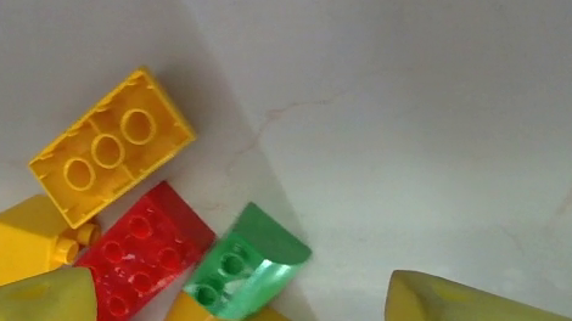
(1) Scanning the photo from right to left, which object comes up first: the yellow brick at (110,148) or the green brick at (244,271)?
Solution: The green brick.
(2) Which side of the yellow brick at (110,148), right or left from the camera's view, can a gripper come in from sideways with no risk of bumping the green brick at (244,271)?
Solution: Left.
